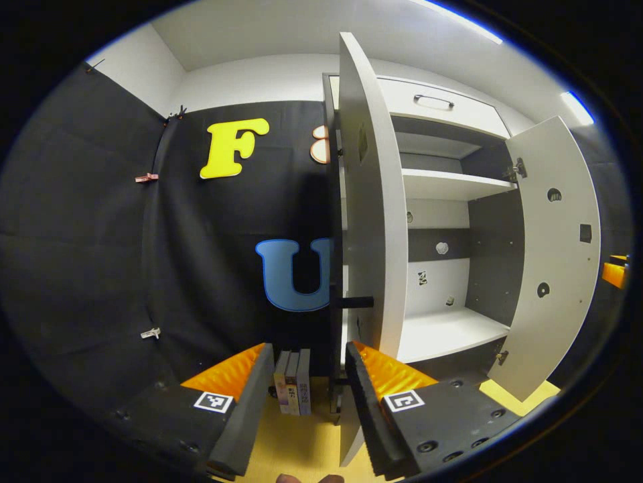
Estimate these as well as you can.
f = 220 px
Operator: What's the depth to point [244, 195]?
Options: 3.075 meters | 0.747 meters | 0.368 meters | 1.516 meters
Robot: 0.747 meters
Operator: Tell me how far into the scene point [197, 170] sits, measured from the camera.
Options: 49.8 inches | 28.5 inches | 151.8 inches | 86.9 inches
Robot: 28.5 inches
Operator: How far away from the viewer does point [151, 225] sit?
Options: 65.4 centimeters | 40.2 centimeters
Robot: 65.4 centimeters
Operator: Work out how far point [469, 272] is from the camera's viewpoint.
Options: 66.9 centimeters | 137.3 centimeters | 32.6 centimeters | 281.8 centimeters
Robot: 66.9 centimeters
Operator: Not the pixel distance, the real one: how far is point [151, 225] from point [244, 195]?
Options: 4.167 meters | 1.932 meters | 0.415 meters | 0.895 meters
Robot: 0.415 meters
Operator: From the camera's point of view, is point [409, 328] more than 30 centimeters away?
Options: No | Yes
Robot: Yes
